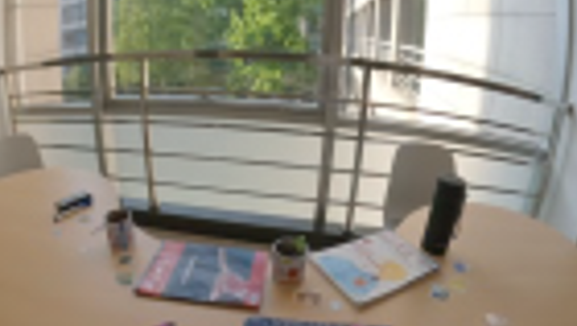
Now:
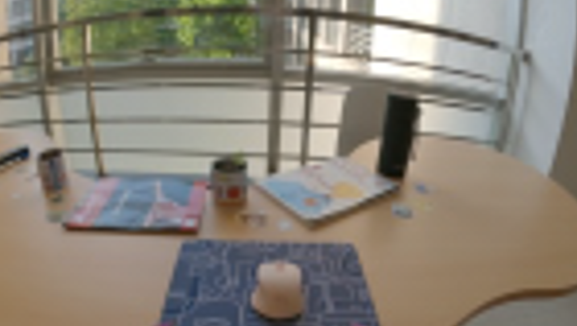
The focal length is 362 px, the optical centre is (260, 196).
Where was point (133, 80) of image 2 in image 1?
[189, 118]
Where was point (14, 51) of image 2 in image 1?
[68, 76]
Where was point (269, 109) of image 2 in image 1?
[321, 155]
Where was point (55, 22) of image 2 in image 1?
[111, 52]
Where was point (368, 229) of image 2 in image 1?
[408, 310]
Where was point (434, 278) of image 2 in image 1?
out of view
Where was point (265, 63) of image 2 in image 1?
[319, 110]
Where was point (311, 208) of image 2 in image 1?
[360, 289]
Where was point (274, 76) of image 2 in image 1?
[327, 123]
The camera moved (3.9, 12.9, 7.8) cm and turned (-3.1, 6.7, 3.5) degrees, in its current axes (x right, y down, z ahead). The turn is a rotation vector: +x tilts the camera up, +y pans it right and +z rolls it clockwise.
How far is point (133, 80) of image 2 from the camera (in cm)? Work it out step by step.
Same point in image 1: (189, 118)
Lens distortion: too large to triangulate
Depth by eye ≈ 200.5 cm
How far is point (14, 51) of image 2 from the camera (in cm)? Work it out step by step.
Same point in image 1: (68, 76)
Lens distortion: too large to triangulate
Depth by eye ≈ 192.2 cm
